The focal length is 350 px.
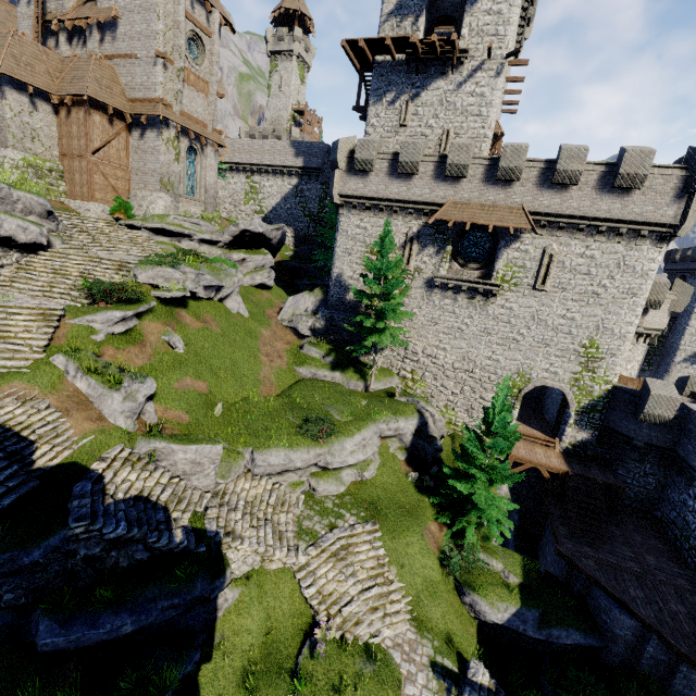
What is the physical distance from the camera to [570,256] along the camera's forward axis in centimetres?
2070

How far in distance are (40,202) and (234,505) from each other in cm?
1828

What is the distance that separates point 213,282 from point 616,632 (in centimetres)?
2622

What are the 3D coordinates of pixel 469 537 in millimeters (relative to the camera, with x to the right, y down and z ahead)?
(5706, 8929, 16375)

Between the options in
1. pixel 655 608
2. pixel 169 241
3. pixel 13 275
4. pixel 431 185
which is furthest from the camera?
pixel 169 241

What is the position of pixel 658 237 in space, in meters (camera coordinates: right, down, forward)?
(17.06, -6.07, 19.12)

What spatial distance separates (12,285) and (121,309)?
18.5 feet

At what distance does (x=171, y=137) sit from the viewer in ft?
84.0

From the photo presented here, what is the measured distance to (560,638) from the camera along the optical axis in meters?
14.4

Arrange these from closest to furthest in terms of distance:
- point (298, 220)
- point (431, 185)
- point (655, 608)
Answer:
1. point (655, 608)
2. point (431, 185)
3. point (298, 220)

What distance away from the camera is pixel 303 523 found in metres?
15.3

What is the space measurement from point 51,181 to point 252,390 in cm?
2103

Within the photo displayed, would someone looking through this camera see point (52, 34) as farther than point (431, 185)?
Yes

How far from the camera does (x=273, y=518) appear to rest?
48.6 ft

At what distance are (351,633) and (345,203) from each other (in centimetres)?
2391

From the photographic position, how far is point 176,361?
17.4m

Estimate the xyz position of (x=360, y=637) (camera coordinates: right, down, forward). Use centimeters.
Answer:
(46, 1064, 1278)

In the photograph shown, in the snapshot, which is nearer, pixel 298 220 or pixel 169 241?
pixel 169 241

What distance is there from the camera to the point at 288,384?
879 inches

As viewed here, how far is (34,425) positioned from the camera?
11.5 m

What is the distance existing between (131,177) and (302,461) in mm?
25612

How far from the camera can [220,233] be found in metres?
29.1
